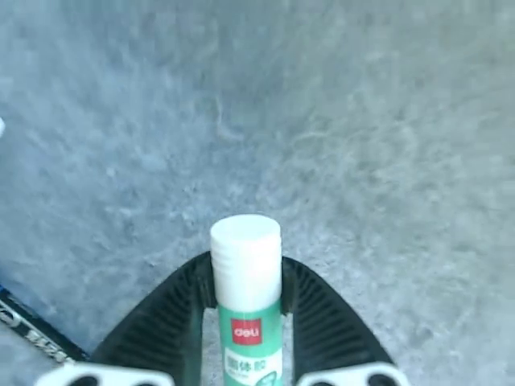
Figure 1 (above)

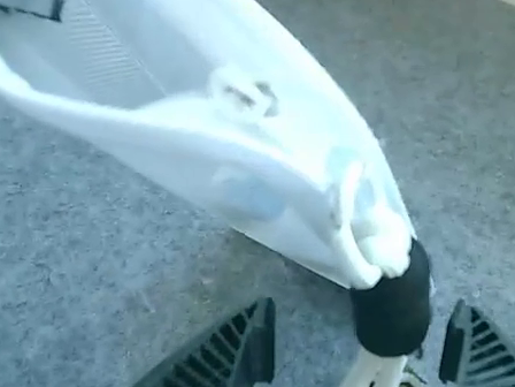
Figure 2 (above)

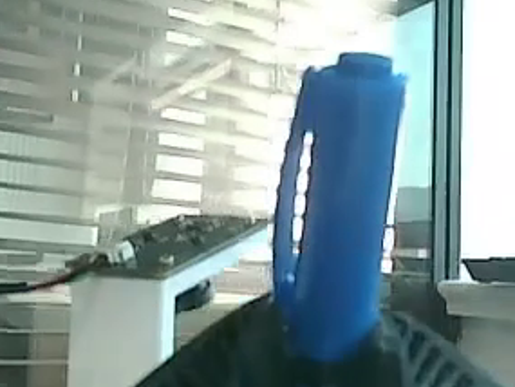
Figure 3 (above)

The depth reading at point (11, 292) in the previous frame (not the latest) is 29.4cm.
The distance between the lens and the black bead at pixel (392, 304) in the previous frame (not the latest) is 11.1cm.
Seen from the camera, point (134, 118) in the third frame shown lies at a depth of 78.7cm.
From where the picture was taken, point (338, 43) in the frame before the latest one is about 45.2cm away.
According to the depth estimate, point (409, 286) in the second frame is 10.9cm from the camera.
